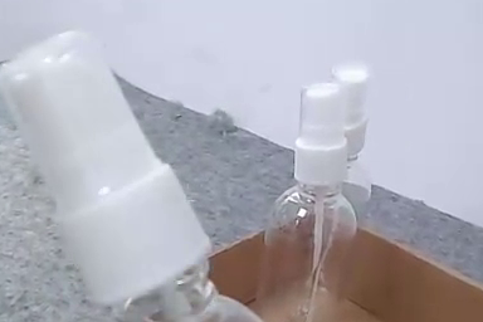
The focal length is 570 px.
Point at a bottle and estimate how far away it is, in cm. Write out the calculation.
Position in the image: (311, 230)
Edges: (272, 210), (356, 227)
Apparent size = √((356 − 272)² + (227 − 210)²) = 86 px
Physical size ≈ 4.5 cm
Depth = focal length × physical size ÷ apparent size = 570 × 4.5 ÷ 86 = 29.8 cm
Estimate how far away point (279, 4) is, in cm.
49.8
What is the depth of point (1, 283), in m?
0.351
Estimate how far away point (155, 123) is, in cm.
58.0
